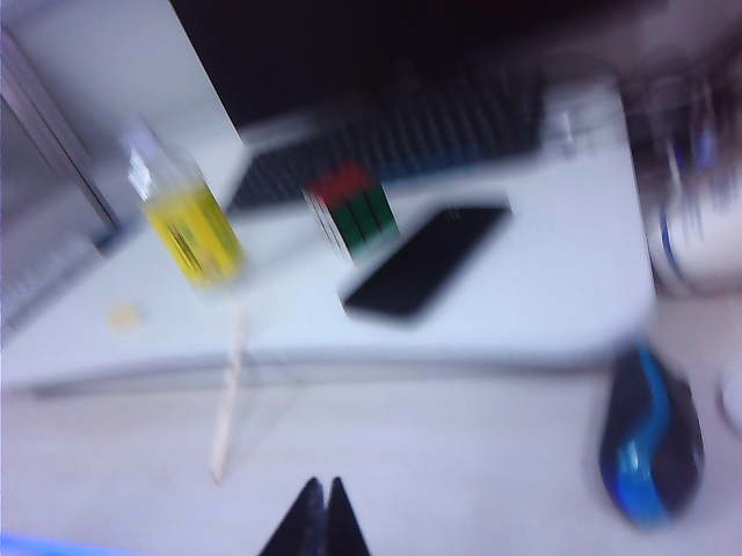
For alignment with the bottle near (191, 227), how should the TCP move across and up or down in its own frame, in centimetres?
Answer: left by 16.1 and down by 7.5
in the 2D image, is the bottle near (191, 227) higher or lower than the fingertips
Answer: higher
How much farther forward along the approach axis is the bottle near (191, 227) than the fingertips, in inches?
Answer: 15.1
